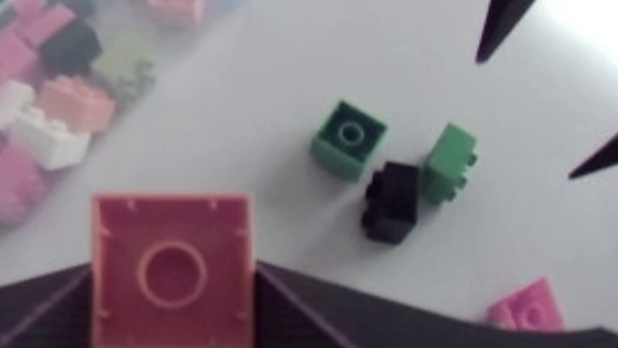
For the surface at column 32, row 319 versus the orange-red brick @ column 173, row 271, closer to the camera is the surface at column 32, row 319.
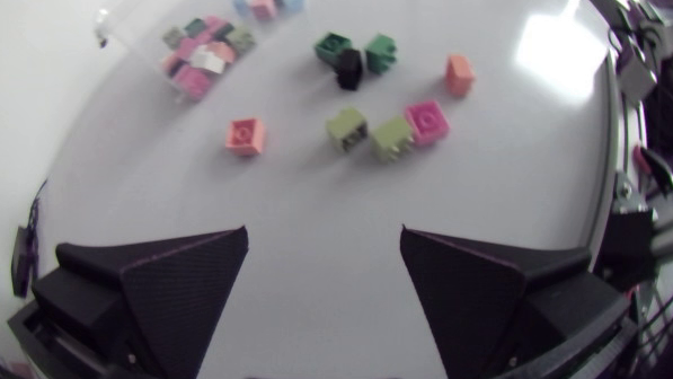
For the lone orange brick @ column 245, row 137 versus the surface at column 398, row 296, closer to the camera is the surface at column 398, row 296.
